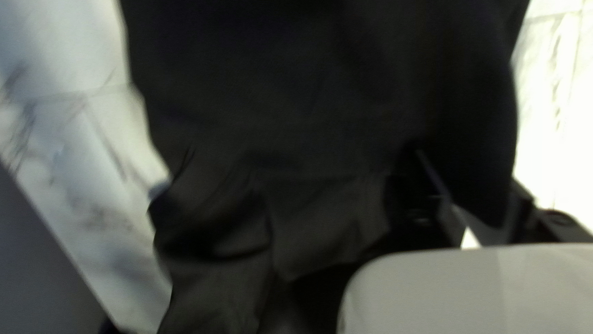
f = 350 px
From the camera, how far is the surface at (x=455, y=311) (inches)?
Maybe 2.5 in.
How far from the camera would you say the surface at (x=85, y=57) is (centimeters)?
Depth: 24.3 cm.
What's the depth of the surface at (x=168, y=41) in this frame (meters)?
Around 0.197 m.
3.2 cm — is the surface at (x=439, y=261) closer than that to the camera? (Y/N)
N.
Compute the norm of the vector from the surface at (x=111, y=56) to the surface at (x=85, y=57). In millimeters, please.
It's about 24 mm.
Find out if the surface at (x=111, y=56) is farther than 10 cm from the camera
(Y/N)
Y.
